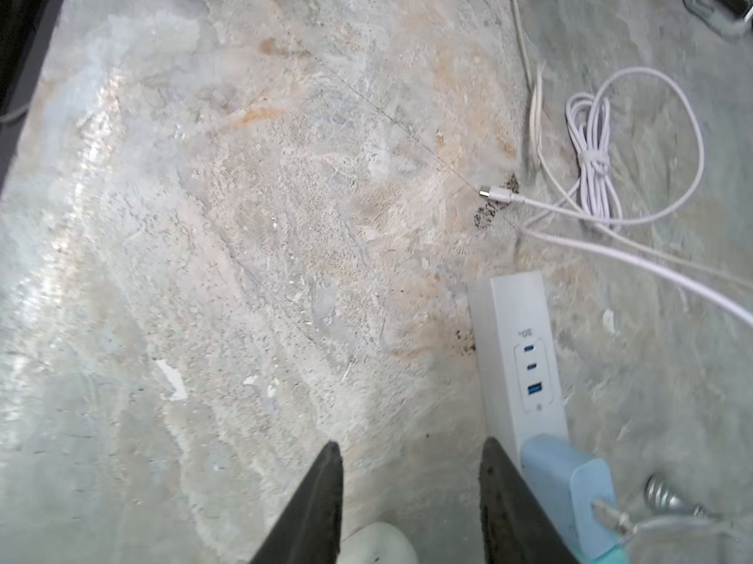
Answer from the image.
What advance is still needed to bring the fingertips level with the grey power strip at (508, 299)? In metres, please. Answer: 0.135
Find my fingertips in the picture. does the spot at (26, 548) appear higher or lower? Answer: lower
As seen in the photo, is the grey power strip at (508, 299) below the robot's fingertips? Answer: no
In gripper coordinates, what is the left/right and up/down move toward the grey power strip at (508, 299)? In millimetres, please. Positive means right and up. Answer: 66, -44
